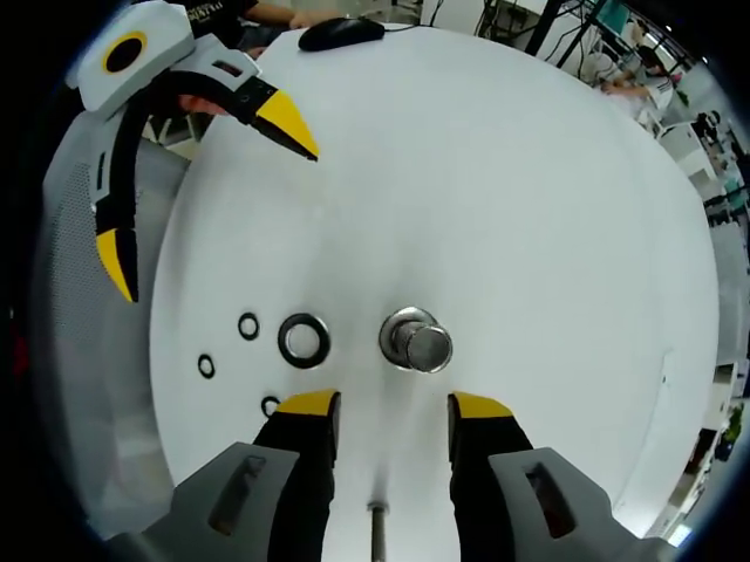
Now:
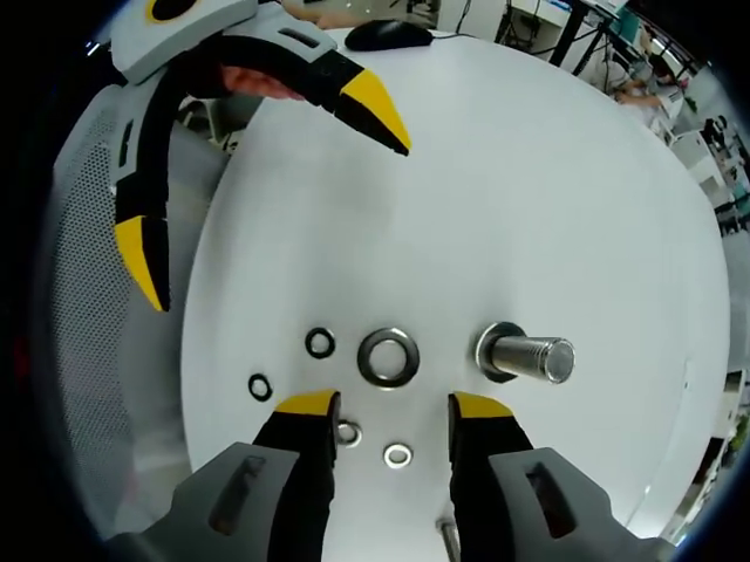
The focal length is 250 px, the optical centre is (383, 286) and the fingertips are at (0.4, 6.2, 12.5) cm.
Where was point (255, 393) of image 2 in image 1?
[203, 371]
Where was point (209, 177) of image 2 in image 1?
[172, 181]
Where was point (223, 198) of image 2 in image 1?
[184, 198]
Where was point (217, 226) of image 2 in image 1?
[179, 223]
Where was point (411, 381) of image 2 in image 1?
[325, 362]
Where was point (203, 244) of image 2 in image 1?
[167, 240]
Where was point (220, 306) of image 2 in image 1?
[181, 297]
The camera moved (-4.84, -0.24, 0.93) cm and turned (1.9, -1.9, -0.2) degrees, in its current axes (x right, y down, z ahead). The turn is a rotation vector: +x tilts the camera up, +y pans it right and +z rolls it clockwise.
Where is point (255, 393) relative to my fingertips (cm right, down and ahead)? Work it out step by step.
Same point in image 1: (203, 371)
Lens distortion: too large to triangulate
Depth by eye ≈ 14.1 cm
Right of the camera ≈ -8.6 cm
Down from the camera ≈ 7.2 cm
Offset = (right, down, depth) - fingertips = (-8.6, 7.2, 14.1) - (0.4, 6.2, 12.5) = (-9.0, 1.0, 1.6) cm
Between the fingers? no
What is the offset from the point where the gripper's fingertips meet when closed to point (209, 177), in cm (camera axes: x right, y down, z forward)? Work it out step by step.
Same point in image 1: (172, 181)
Lens distortion: too large to triangulate
Depth by eye ≈ 16.5 cm
Right of the camera ≈ -15.4 cm
Down from the camera ≈ -9.7 cm
Offset = (right, down, depth) - fingertips = (-15.4, -9.7, 16.5) - (0.4, 6.2, 12.5) = (-15.8, -15.9, 4.0) cm
Between the fingers? no
